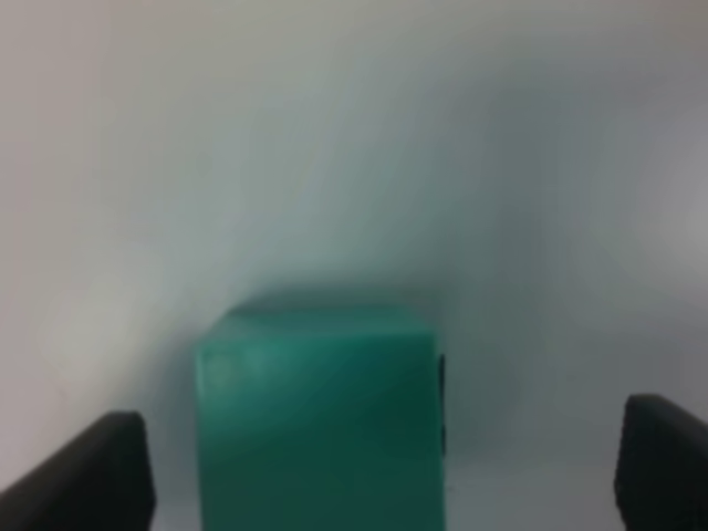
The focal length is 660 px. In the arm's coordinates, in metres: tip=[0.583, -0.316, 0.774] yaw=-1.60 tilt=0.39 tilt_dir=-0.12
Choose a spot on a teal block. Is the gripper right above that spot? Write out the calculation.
Teal block: pixel (320, 425)
Going straight down, the gripper lands at: (377, 440)
Gap right in the picture ≈ -0.009 m
Gap up in the picture ≈ 0.006 m
Picture right, in the arm's axes = (cos(yaw), sin(yaw)) = (cos(-1.60), sin(-1.60)) = (-0.029, -1.000)
Picture up, in the arm's axes = (-sin(yaw), cos(yaw)) = (1.000, -0.029)
Move = gap right · picture right + gap up · picture up = -0.009 · (-0.029, -1.000) + 0.006 · (1.000, -0.029) = (0.006, 0.009) m
Target = tip + move = (0.583, -0.316) + (0.006, 0.009) = (0.589, -0.307) m
Distance to move = √(0.006² + 0.009²) = 0.011 m
Lined up (within 0.02 m)? 0.011 < 0.02, so yes
